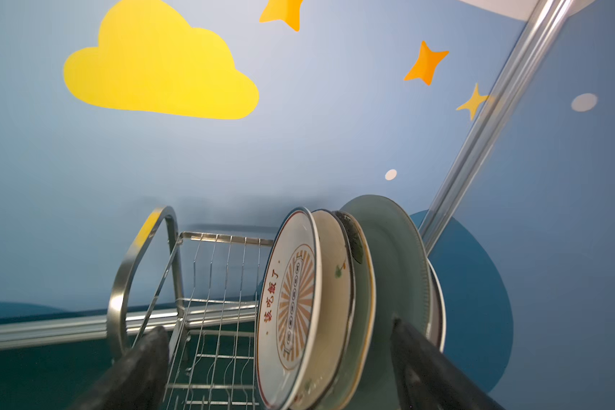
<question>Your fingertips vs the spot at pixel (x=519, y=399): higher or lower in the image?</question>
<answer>higher</answer>
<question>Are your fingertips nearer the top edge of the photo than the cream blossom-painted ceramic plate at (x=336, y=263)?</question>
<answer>no</answer>
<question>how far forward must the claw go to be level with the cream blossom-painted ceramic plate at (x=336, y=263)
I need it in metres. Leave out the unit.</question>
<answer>0.121</answer>
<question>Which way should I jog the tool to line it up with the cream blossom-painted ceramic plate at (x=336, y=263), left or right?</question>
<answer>right</answer>
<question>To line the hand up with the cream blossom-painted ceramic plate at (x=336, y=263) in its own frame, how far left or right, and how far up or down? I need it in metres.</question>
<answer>0.064 to the right; 0.071 down</answer>
